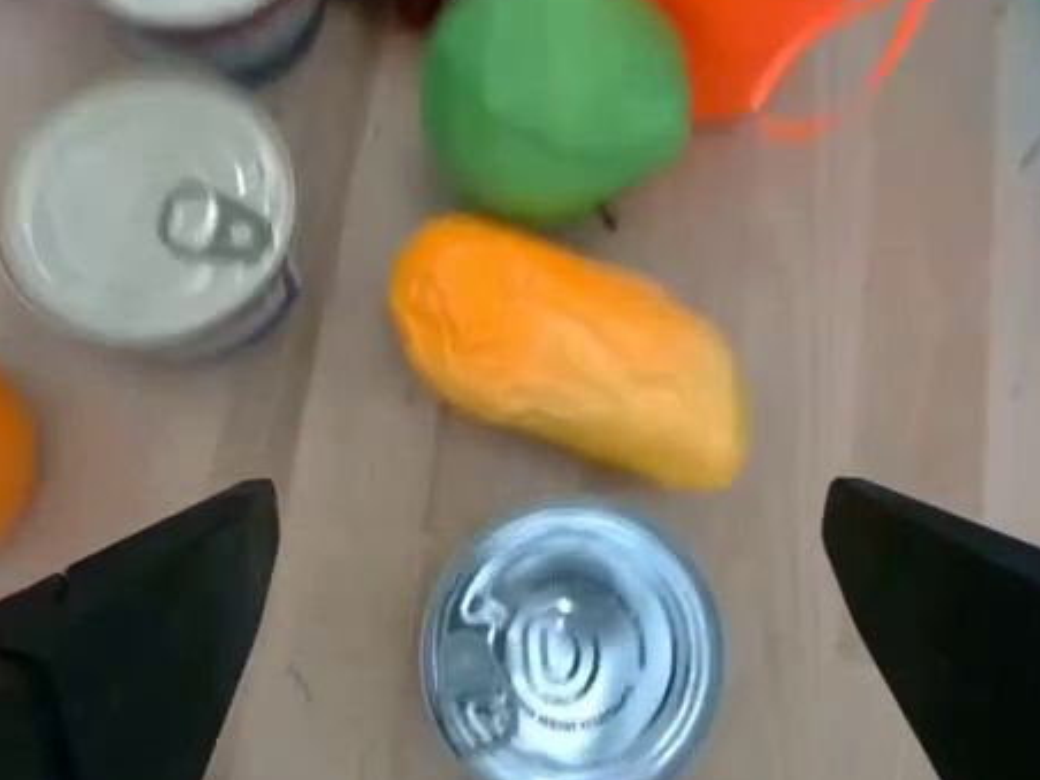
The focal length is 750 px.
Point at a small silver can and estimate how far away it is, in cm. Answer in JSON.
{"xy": [569, 643], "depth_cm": 20.5}
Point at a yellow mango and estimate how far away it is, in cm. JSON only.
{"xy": [571, 380], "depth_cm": 20.3}
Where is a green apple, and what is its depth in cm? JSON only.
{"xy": [557, 93], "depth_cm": 19.5}
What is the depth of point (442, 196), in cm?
26.2
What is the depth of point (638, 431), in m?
0.212
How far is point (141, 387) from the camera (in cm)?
24.3
